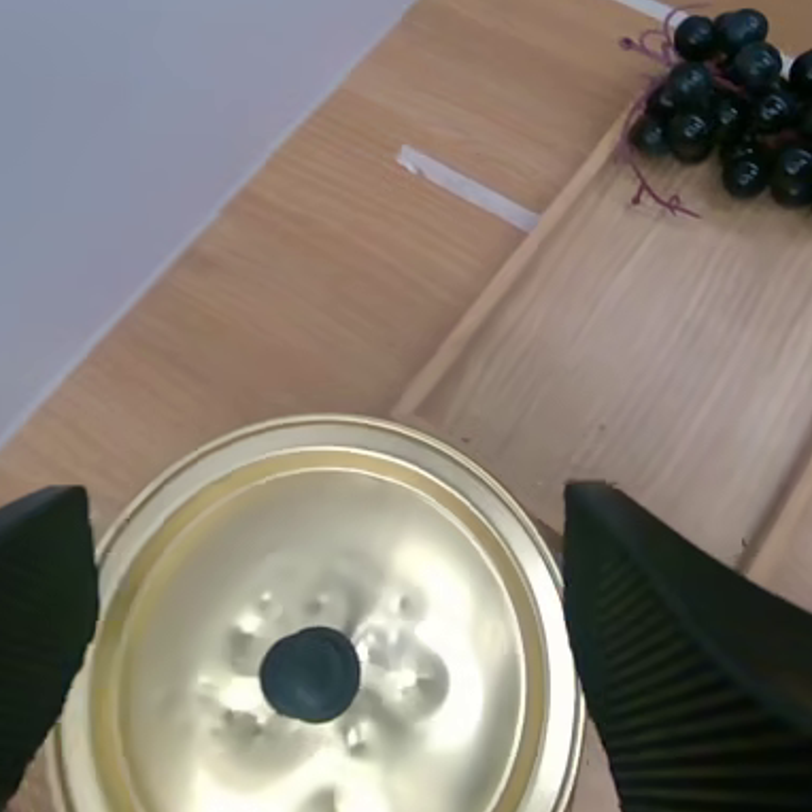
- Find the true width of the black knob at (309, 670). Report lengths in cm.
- 2.6 cm.
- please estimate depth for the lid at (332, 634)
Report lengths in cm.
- 22.2 cm.
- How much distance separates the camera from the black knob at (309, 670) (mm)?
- 216 mm.
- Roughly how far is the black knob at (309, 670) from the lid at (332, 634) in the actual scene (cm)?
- 1.1 cm.
